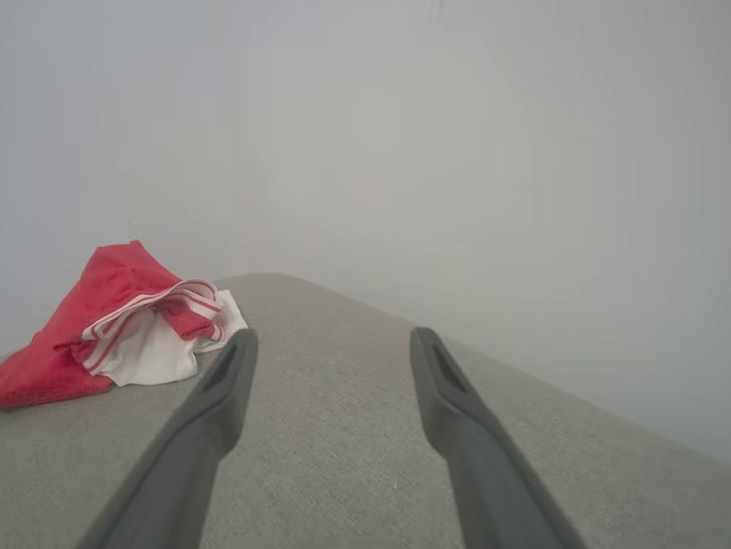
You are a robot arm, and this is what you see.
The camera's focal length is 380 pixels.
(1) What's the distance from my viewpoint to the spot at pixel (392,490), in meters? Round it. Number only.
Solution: 0.25
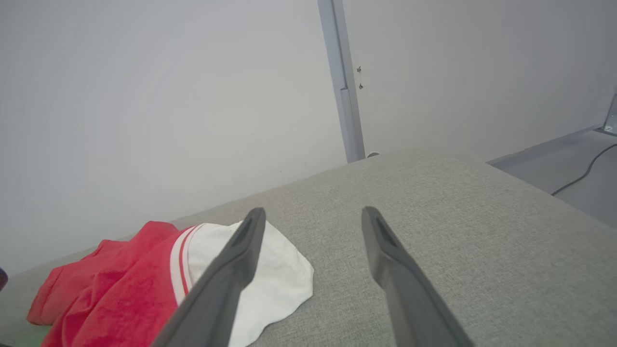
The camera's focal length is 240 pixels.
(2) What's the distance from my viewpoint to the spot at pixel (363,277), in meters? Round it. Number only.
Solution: 0.22
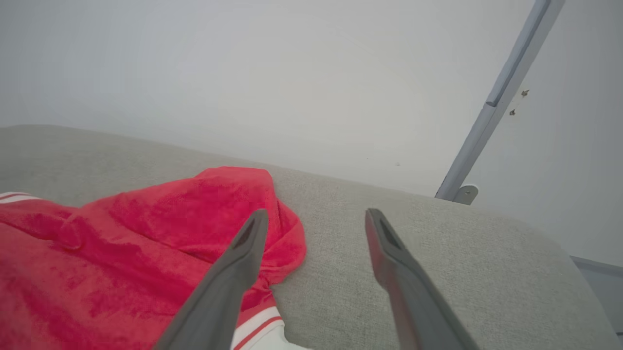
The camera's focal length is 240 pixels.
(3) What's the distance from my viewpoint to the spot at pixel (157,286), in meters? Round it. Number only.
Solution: 0.20
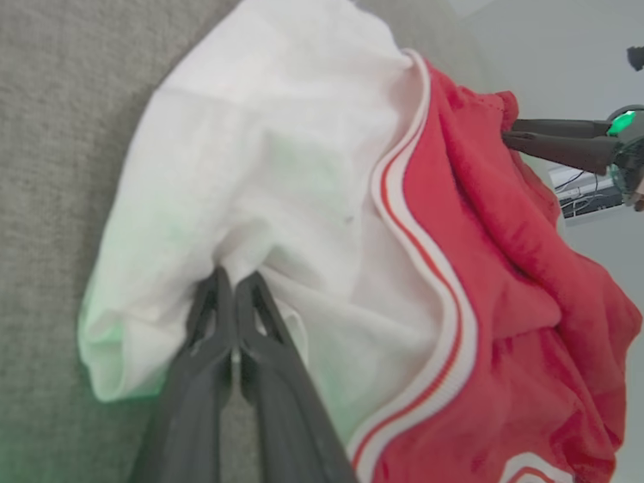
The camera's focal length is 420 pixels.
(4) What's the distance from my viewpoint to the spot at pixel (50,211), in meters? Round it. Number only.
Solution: 0.07
